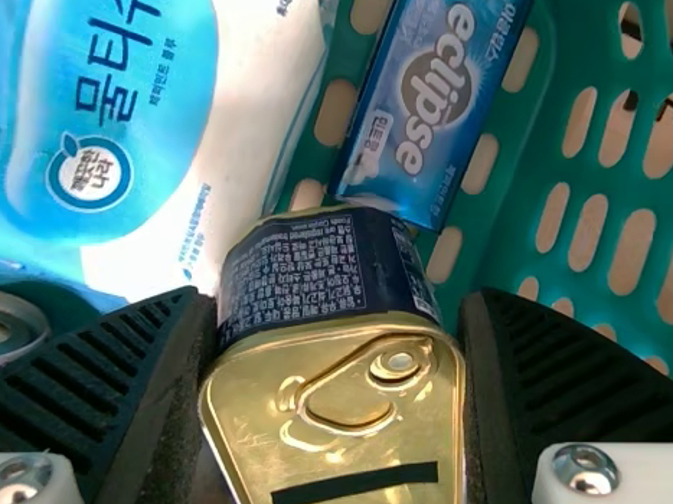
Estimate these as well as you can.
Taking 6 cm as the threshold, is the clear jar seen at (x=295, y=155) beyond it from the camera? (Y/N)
The camera can't see the clear jar from here.
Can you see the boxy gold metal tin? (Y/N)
Y.
